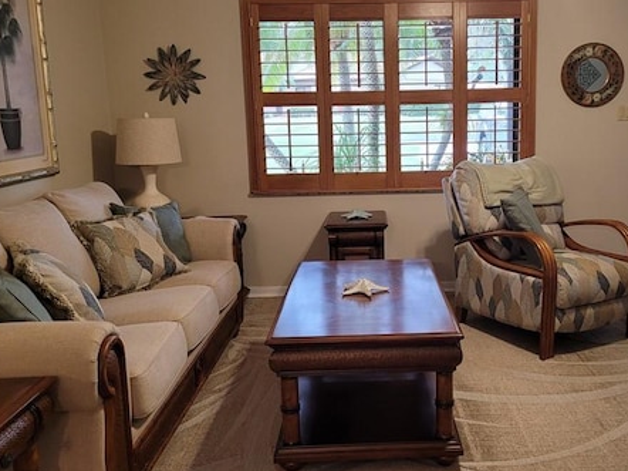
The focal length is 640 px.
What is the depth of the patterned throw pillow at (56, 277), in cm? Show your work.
Edges: (17, 243), (86, 321)
True size ≈ 37.4 cm
Size in the image = sqrt((86 - 17)^2 + (321 - 243)^2) = 104 px
Distance from the camera = focal length * true size / size in the image = 640 * 37.4 / 104 = 230.2 cm
